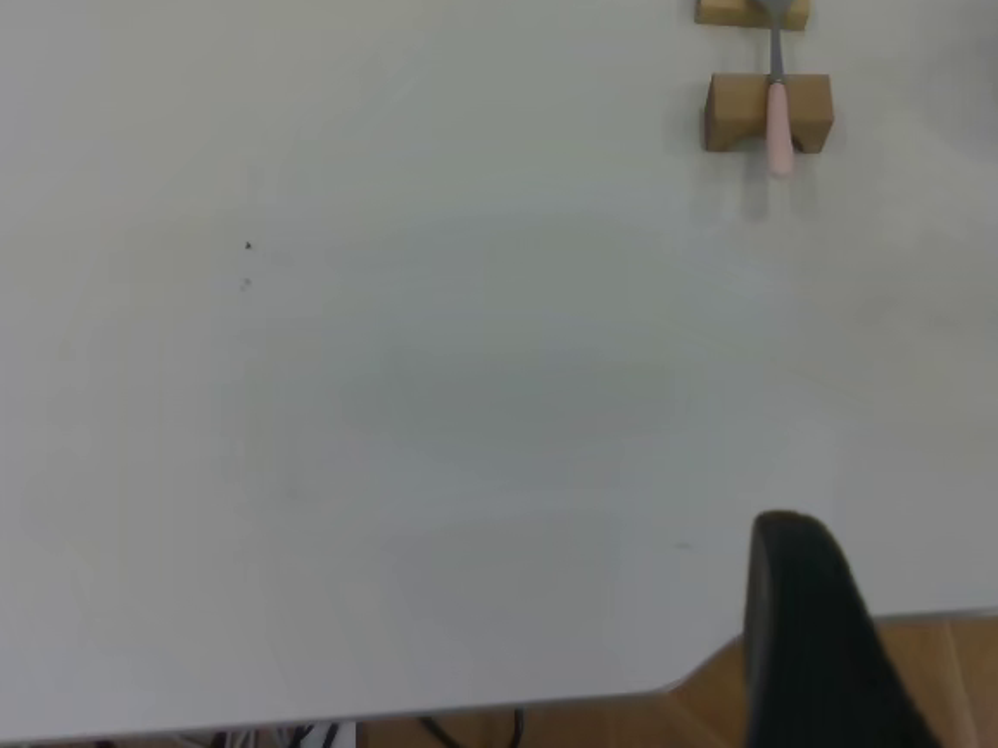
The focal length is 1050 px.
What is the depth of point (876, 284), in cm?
51.6
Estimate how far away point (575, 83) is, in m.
0.570
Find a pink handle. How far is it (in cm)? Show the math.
Pixel: (777, 133)
Endpoints: (780, 83), (780, 177)
Size in pixels = 177 - 83 = 94 px
True size: about 4.7 cm
Distance from the camera = focal length * true size / size in pixels = 1050 * 4.7 / 94 = 52.5 cm
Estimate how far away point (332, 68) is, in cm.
57.5
